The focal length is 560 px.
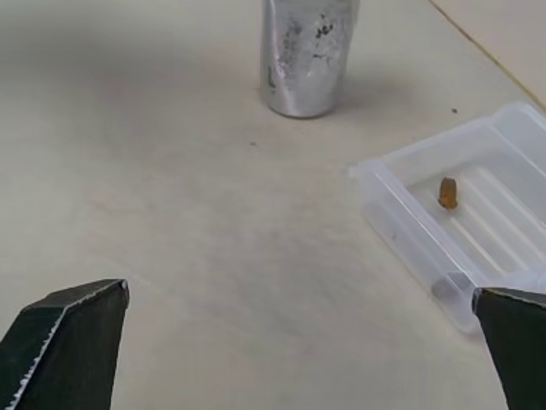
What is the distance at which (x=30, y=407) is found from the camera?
0.202 ft

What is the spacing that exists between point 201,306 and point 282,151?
4.54 inches

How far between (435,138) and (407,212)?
0.05 m

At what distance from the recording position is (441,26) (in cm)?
43.7

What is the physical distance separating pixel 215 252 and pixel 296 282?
0.145 feet

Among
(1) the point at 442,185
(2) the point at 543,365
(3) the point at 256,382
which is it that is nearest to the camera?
(2) the point at 543,365

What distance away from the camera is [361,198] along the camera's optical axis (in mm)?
317

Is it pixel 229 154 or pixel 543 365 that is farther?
pixel 229 154

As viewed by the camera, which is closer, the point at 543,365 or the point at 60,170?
the point at 543,365

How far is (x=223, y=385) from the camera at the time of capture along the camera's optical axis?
0.788ft

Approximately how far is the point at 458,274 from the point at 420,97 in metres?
0.15

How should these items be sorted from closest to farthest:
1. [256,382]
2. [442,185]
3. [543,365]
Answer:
[543,365] < [256,382] < [442,185]

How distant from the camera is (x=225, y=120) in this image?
35.4 cm

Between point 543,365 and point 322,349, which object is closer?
point 543,365

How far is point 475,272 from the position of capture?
0.26m

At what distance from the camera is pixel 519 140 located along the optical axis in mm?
333

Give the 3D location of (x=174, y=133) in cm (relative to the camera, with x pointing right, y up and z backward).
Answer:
(-6.0, 4.3, -34.3)

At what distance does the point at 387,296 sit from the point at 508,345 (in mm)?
184

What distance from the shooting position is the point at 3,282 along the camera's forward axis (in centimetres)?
26.8

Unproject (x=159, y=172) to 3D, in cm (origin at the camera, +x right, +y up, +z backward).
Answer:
(-6.4, 1.8, -32.1)

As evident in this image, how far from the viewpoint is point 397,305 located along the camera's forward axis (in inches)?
10.76

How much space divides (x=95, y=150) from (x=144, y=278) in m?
0.10

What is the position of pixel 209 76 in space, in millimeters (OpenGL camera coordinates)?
(-42, 85, -381)
